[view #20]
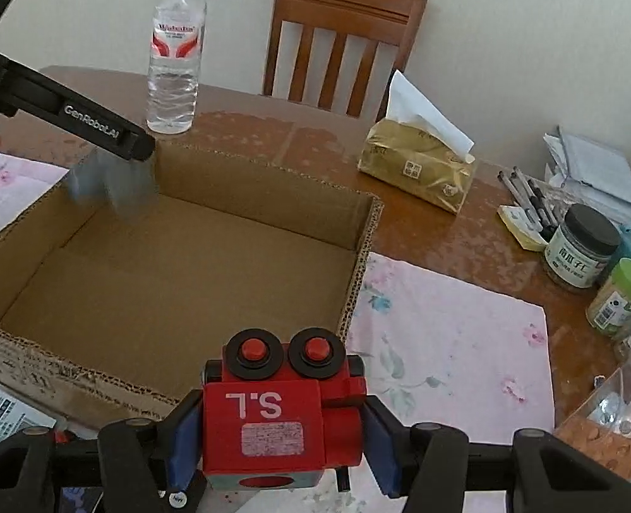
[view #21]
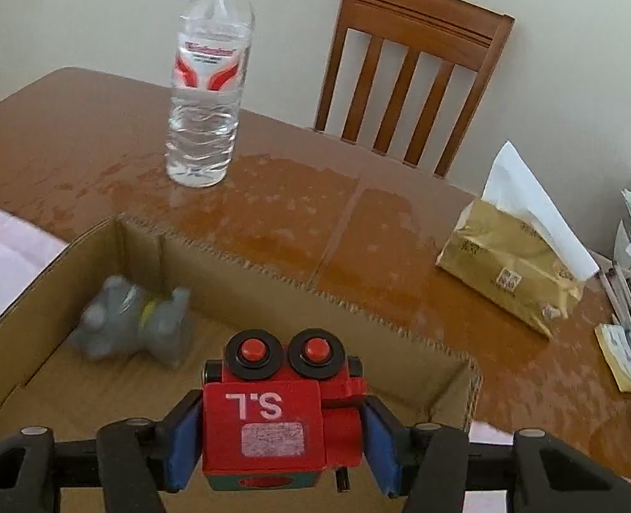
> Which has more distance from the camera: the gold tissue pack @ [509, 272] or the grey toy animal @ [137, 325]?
gold tissue pack
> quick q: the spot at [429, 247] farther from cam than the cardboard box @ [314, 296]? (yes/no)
Yes.
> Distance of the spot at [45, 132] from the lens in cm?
45.5
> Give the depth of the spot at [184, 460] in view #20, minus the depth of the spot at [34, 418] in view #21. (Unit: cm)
-12.9
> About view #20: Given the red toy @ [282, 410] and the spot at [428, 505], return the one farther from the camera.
red toy @ [282, 410]
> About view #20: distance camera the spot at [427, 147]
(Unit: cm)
51.9
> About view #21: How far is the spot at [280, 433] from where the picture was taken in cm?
11.5
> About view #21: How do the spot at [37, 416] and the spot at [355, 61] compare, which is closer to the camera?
spot at [37, 416]
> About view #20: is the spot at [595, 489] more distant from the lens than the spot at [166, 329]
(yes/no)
No.
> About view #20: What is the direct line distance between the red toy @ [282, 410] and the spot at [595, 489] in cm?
8.0
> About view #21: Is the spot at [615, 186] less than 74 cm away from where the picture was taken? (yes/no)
No.
